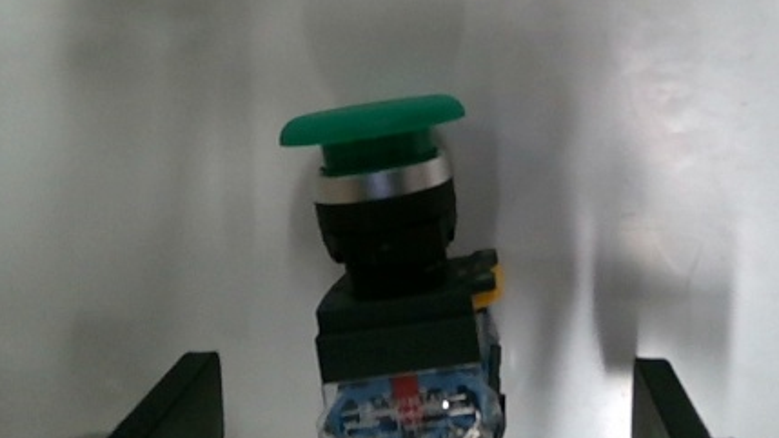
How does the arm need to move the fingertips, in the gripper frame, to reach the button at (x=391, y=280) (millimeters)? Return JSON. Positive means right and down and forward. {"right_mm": -7, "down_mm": -30, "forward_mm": -19}
